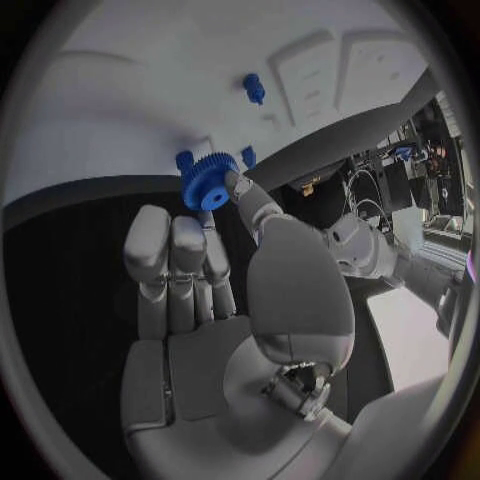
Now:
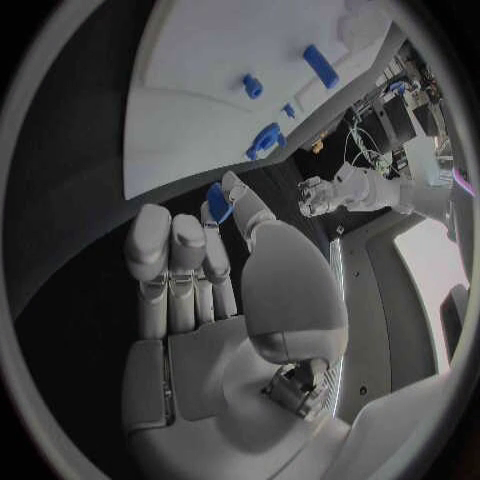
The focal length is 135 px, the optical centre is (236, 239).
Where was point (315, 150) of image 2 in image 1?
[304, 193]
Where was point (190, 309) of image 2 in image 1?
moved
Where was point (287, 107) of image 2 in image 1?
[252, 80]
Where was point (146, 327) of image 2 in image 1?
on the gripper
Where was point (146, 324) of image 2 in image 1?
on the gripper
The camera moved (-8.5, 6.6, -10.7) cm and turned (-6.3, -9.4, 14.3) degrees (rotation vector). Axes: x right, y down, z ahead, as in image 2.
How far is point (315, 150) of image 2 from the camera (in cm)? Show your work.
Same point in image 1: (304, 193)
Lens distortion: too large to triangulate
Estimated depth ≈ 153.4 cm
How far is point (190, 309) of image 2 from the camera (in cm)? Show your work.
Same point in image 1: it moved, so can't triangulate
Estimated depth ≈ 9.0 cm
